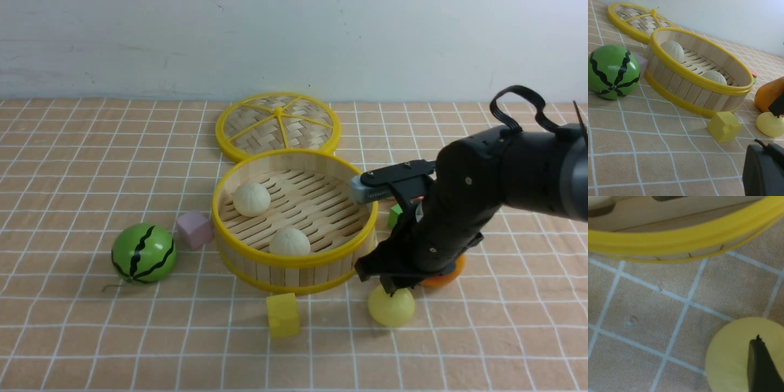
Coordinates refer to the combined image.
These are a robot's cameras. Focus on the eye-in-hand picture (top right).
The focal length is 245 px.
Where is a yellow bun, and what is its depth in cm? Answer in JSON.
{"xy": [771, 125], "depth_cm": 44.5}
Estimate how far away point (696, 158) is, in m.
0.33
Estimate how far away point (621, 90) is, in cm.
33.2
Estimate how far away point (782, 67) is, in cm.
93.8
